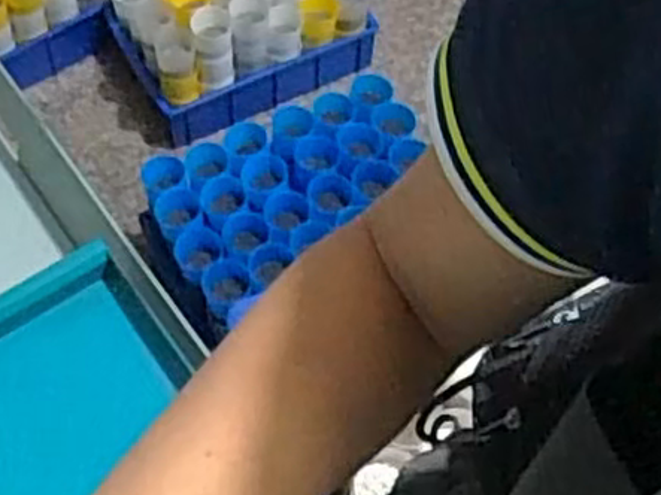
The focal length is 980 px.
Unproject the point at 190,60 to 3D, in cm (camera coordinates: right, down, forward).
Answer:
(-21.0, -27.8, 142.1)

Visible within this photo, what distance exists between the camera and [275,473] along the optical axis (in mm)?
349

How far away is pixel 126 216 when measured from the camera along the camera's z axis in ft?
4.986

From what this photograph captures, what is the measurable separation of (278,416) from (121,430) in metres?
0.420

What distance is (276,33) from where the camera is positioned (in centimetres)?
149.7

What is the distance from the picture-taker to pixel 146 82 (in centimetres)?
157.9

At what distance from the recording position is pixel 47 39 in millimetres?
1541

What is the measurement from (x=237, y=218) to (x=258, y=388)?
92.6cm

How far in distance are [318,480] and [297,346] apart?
0.159 ft

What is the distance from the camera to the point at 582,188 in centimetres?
27.3

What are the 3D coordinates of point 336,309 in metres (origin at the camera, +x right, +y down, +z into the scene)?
(0.001, 0.021, 0.365)

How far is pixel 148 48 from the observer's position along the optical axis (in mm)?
1467

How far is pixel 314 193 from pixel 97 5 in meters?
0.545

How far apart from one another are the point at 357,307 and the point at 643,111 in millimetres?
147

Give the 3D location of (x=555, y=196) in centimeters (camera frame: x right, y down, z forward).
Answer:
(6.2, -1.5, 28.1)

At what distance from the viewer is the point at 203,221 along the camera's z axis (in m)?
1.261

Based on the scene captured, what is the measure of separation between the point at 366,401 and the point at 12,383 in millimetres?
434

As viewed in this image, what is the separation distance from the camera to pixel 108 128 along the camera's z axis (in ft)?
5.125
